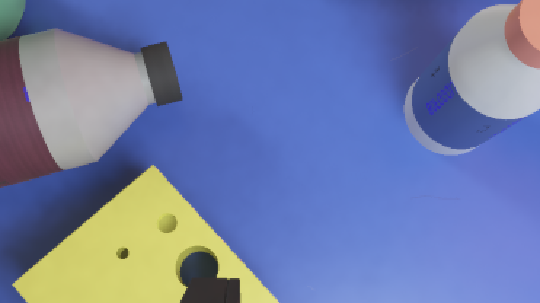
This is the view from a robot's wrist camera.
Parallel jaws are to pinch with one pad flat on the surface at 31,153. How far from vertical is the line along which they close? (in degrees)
58°
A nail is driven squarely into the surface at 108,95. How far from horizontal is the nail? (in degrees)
47°
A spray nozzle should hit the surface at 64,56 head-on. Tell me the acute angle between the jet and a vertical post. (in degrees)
35°
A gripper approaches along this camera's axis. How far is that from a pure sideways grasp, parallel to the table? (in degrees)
76°
